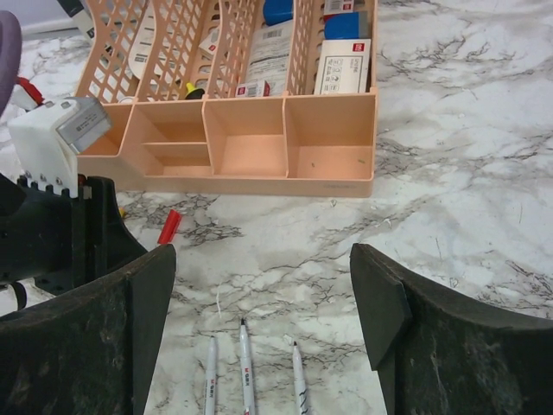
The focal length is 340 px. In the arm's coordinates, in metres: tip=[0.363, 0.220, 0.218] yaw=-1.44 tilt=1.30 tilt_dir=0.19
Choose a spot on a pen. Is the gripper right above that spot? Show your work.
Pen: at (244, 343)
Going straight down, the gripper lands at: (317, 309)
Error right in the image: about -0.071 m
Error up in the image: about -0.030 m
Image right, in the arm's axes = (cos(yaw), sin(yaw)) = (cos(-1.44), sin(-1.44)) = (0.130, -0.991)
Image up, in the arm's axes = (-sin(yaw), cos(yaw)) = (0.991, 0.130)
Move = error right * image right + error up * image up = -0.071 * (0.130, -0.991) + (-0.030) * (0.991, 0.130) = (-0.039, 0.066) m
Goal = tip + move = (0.363, 0.220) + (-0.039, 0.066) = (0.324, 0.286) m
Length of the move = sqrt((-0.039)^2 + 0.066^2) = 0.077 m
Lined up (within 0.02 m)? 0.077 >= 0.02, so no
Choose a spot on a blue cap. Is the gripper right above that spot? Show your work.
Blue cap: at (348, 25)
Going straight down, the gripper lands at: (317, 309)
Error right in the image: about 0.064 m
Error up in the image: about 0.323 m
Image right, in the arm's axes = (cos(yaw), sin(yaw)) = (cos(-1.44), sin(-1.44)) = (0.130, -0.991)
Image up, in the arm's axes = (-sin(yaw), cos(yaw)) = (0.991, 0.130)
Move = error right * image right + error up * image up = 0.064 * (0.130, -0.991) + 0.323 * (0.991, 0.130) = (0.328, -0.021) m
Goal = tip + move = (0.363, 0.220) + (0.328, -0.021) = (0.691, 0.199) m
Length of the move = sqrt(0.328^2 + (-0.021)^2) = 0.329 m
Lined up (within 0.02 m)? 0.329 >= 0.02, so no
